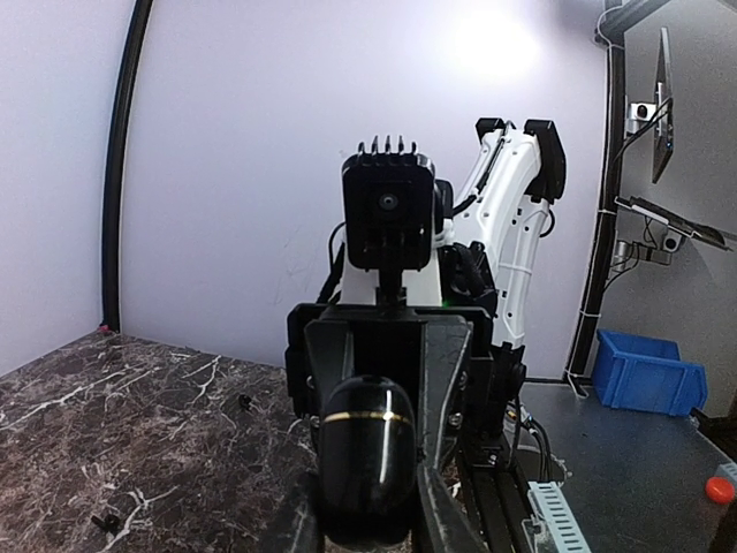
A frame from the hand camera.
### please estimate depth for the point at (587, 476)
16.4 inches

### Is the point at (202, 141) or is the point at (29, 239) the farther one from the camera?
the point at (202, 141)

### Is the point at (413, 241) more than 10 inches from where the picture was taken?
no

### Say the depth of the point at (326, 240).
28.7 inches

